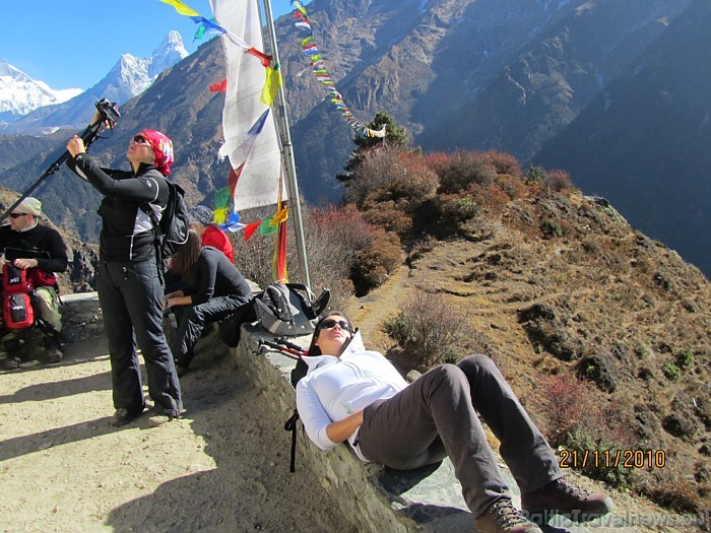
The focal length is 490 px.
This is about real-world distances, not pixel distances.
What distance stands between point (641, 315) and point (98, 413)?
42.8 ft

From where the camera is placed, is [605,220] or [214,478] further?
[605,220]

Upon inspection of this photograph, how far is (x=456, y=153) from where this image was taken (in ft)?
65.6

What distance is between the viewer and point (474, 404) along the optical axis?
6.54 feet

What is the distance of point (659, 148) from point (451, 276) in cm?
7624

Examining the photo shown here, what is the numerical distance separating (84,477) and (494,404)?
88.8 inches

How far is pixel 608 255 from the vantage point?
50.4ft

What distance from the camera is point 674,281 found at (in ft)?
50.3

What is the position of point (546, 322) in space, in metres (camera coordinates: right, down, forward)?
(4.14, 1.21, 10.54)

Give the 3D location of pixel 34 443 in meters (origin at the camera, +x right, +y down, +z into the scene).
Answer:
(-2.01, 1.11, 3.05)

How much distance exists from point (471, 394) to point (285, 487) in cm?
128

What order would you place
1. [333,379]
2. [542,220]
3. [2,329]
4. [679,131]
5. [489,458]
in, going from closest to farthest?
[489,458] → [333,379] → [2,329] → [542,220] → [679,131]

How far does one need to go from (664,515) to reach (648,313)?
8.86 meters

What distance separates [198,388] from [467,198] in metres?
12.8

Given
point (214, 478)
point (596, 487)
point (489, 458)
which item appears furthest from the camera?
point (596, 487)

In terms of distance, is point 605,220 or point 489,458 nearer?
point 489,458

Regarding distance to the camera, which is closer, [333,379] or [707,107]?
[333,379]

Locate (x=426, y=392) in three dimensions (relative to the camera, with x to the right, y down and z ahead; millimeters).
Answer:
(264, 471, 1823)

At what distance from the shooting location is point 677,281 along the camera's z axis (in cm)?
1559

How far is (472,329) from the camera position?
941 centimetres

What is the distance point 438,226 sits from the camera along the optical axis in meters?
15.0

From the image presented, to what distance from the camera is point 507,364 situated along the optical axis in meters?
8.95

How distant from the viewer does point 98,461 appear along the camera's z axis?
2.83 m
